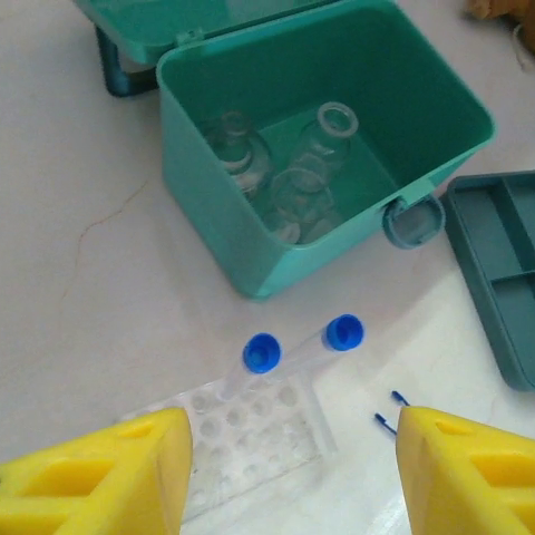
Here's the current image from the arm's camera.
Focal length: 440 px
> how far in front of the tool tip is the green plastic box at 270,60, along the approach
about 30.9 cm
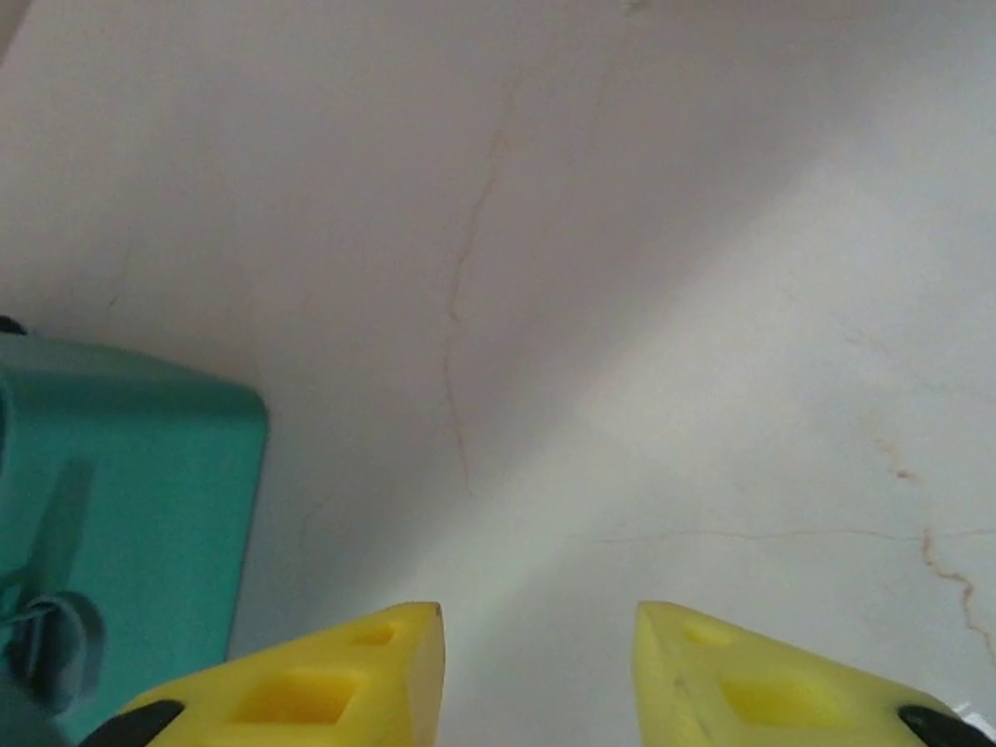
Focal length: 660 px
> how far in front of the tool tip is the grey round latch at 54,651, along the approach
about 11.2 cm
